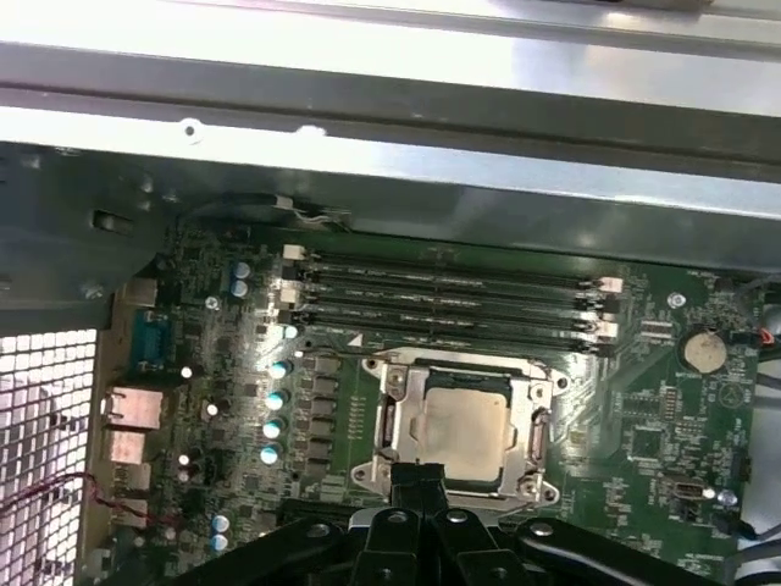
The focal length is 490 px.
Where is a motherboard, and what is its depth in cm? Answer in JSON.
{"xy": [576, 390], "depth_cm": 23.8}
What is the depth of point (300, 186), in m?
0.176
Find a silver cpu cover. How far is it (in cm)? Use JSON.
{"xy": [470, 414], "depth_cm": 23.1}
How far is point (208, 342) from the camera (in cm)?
24.1
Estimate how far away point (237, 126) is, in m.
0.091
